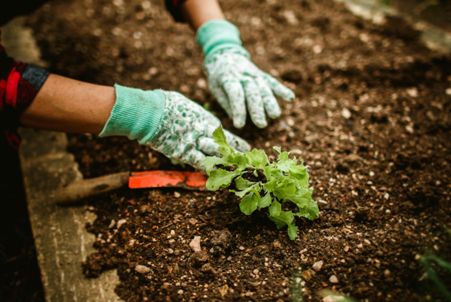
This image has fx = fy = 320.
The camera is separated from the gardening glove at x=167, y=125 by 19.3 inches.
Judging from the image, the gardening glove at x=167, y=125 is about 8.7 inches long.
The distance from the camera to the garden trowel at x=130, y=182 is 19.3 inches.
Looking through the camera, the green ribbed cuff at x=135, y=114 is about 18.7 inches away.
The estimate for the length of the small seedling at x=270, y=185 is 6.5 inches.
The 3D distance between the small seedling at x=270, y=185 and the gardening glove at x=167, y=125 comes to 7.4 inches.
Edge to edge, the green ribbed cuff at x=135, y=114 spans 3.8 inches.
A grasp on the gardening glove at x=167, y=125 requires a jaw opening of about 3.7 inches.
